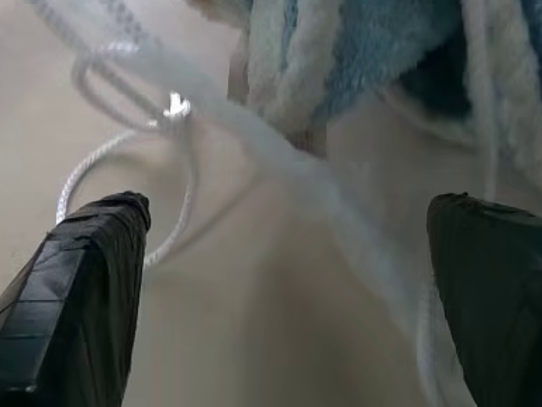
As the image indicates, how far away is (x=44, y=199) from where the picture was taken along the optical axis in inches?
6.39

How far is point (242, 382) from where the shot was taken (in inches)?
4.46

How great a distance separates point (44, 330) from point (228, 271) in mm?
78

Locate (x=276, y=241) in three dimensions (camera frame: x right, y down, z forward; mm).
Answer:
(1, 9, 135)

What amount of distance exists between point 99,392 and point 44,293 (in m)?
0.014

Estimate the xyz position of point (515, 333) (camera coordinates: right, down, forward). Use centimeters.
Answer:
(3.0, 1.6, 7.2)

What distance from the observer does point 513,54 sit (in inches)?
3.39

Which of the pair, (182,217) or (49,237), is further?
(182,217)

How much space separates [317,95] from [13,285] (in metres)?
0.053

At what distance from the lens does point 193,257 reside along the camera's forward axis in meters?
0.140

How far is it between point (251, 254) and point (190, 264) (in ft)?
0.052

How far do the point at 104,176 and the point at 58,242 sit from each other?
0.096m

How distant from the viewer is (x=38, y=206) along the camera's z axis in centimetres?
16.1

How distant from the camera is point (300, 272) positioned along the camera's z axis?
12.7 cm

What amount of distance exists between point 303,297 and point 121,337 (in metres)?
0.052

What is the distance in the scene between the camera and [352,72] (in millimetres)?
88

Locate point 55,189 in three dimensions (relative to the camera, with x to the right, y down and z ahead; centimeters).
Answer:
(-6.5, -0.4, 16.3)

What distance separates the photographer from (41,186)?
6.52 inches

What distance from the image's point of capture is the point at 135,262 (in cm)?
9.1
